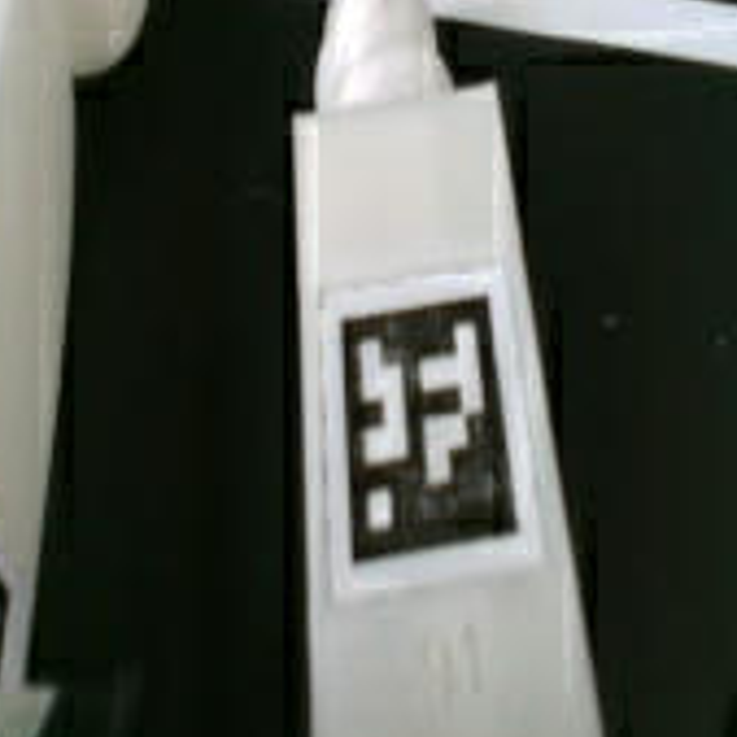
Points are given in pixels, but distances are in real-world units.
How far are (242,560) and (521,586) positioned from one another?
0.170ft

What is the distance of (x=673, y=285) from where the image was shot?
127 mm

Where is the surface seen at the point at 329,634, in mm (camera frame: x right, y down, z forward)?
(-4, 16, 76)

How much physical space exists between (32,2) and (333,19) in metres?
0.05

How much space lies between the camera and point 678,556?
11.0 cm

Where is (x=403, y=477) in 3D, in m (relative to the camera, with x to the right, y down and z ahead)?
(0.004, 0.007, 0.082)

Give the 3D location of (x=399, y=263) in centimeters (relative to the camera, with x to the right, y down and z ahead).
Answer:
(0.4, -0.8, 9.2)

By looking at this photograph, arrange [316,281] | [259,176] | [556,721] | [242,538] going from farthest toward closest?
[259,176] → [242,538] → [316,281] → [556,721]

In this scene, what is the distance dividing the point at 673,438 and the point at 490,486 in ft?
0.17

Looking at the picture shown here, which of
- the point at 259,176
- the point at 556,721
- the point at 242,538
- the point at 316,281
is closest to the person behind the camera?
the point at 556,721

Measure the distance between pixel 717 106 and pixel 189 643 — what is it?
11.8 cm

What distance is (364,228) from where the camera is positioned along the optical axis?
9.5 cm

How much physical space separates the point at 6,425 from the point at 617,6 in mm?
128

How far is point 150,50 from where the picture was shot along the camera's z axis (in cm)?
15.0

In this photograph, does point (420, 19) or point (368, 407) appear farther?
point (420, 19)

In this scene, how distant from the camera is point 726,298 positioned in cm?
12.6

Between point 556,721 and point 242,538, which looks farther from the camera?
point 242,538

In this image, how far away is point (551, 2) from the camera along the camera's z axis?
0.499ft

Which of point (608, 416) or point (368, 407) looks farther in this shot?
point (608, 416)

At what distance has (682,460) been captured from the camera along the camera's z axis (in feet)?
0.38

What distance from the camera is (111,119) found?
14.4cm

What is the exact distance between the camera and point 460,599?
7.7cm

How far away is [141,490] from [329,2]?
0.07m
